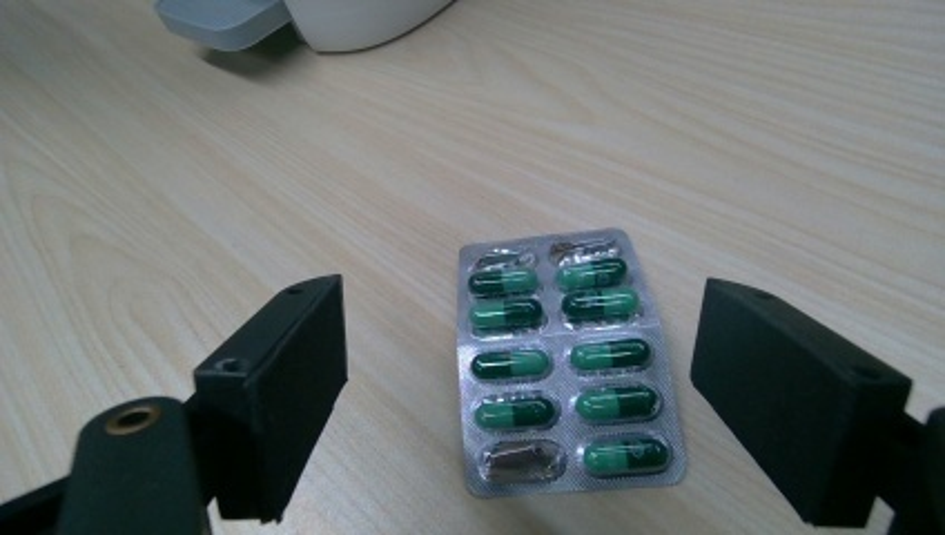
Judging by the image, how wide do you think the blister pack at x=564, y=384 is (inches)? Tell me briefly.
The blister pack at x=564, y=384 is approximately 2.2 in in width.
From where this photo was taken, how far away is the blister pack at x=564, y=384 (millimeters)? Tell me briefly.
The distance from the camera to the blister pack at x=564, y=384 is 132 mm.
